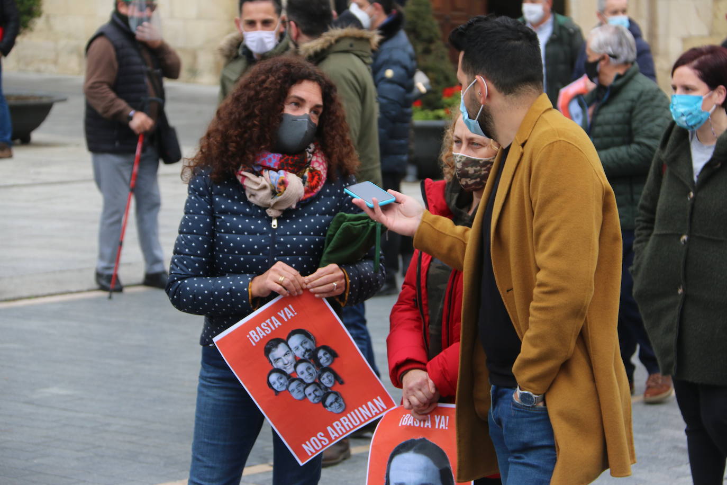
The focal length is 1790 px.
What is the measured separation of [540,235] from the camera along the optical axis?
4.60m

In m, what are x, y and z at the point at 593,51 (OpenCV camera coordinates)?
(1.30, -1.08, 10.16)

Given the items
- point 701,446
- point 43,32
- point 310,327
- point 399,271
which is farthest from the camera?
point 43,32

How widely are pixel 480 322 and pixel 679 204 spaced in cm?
242

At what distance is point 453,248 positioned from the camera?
17.6 feet

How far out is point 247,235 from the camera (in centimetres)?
592

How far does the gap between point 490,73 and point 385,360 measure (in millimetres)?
6510

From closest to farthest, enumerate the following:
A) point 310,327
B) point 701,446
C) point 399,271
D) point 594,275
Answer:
point 594,275 → point 310,327 → point 701,446 → point 399,271

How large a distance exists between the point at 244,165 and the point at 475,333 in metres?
1.17

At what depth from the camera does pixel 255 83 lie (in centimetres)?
604

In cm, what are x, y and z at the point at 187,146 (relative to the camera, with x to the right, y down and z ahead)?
(-258, -140, 2629)

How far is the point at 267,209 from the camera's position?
594 centimetres

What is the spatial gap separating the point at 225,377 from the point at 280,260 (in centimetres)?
44

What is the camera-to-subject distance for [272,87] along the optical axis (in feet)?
19.7

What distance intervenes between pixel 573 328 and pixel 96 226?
13565 millimetres

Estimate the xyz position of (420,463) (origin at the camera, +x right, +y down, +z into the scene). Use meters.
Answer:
(0.18, 0.68, 5.54)

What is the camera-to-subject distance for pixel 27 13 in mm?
28818

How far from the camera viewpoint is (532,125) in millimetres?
4784

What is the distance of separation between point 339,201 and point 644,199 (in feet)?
6.77

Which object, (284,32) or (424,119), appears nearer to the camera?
(284,32)

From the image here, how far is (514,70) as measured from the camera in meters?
4.81

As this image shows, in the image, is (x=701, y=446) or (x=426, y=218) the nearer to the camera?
(x=426, y=218)

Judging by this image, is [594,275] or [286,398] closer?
[594,275]
